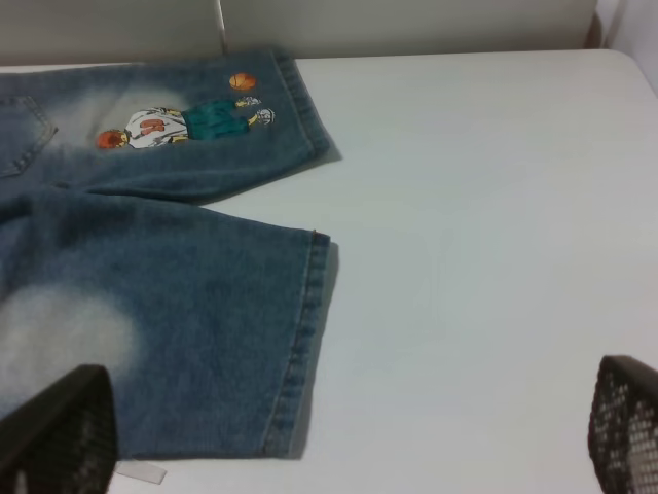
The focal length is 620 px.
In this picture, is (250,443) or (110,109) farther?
(110,109)

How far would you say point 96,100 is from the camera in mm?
629

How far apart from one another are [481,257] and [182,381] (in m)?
0.238

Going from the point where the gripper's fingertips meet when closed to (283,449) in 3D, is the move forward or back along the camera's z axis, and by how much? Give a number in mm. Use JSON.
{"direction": "forward", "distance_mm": 258}

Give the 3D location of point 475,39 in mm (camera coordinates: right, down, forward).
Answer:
(168, -239, 704)

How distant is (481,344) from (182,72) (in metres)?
0.431

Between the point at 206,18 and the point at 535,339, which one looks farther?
the point at 206,18

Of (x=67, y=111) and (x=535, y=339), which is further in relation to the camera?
(x=67, y=111)

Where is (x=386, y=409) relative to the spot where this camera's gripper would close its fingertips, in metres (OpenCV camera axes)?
(0.033, 0.069, 0.275)

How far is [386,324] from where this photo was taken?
0.438 m

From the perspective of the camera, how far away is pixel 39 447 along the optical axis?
9.6cm

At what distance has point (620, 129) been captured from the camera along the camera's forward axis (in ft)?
1.885

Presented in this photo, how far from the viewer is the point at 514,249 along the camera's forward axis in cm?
48.0

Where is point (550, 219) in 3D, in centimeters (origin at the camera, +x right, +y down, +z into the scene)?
(18.0, -2.6, 50.1)

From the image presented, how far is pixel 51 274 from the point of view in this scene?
469mm

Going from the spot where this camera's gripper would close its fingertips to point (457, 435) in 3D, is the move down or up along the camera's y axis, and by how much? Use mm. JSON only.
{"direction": "down", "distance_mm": 82}

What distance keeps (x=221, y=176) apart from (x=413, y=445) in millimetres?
284

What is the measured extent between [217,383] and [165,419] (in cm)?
3.8

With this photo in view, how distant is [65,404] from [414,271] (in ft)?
1.255

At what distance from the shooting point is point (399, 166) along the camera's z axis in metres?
0.550

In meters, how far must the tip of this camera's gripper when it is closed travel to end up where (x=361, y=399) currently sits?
0.288

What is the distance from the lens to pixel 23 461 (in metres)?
0.092

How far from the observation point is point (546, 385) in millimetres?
403

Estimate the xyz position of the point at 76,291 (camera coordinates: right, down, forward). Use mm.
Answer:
(-184, 29, 459)

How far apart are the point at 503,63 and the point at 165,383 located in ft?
1.559
